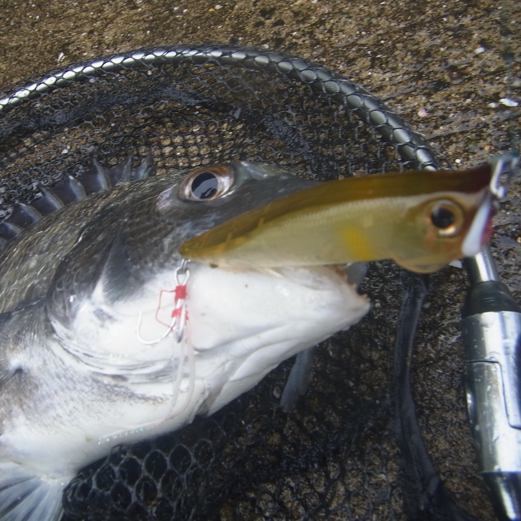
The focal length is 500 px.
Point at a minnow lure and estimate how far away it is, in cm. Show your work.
Position in the image: (359, 223)
Endpoints: (181, 248), (492, 206)
Size in the image = √((492 − 181)² + (248 − 206)²) = 314 px
Physical size ≈ 6.2 cm
Depth = focal length × physical size ÷ size in the image = 500 × 6.2 ÷ 314 = 9.9 cm
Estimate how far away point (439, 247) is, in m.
0.09
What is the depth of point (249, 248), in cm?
11.6
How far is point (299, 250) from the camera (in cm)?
10.8
